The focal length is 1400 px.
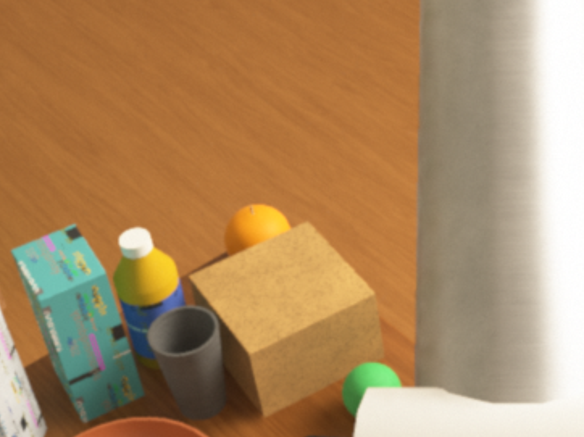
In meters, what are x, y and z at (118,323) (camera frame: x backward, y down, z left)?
(-1.340, 0.100, 0.166)

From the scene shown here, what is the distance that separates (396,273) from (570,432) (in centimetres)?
228.5

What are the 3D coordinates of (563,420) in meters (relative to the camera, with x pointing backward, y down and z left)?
(-0.490, 0.071, -0.096)

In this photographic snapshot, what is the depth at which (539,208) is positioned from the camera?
1.800ft

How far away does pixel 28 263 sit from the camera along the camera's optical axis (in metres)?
1.327

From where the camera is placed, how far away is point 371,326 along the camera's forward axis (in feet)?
4.473

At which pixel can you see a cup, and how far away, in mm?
(194, 368), 1313 mm

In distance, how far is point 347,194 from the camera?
9.786 feet

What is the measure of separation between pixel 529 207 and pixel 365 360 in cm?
84.9

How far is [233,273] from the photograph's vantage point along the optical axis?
1.393 metres

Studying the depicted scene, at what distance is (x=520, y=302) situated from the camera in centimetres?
52.7

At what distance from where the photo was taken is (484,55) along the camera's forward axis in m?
0.594

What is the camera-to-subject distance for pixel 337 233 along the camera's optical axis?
2.889m
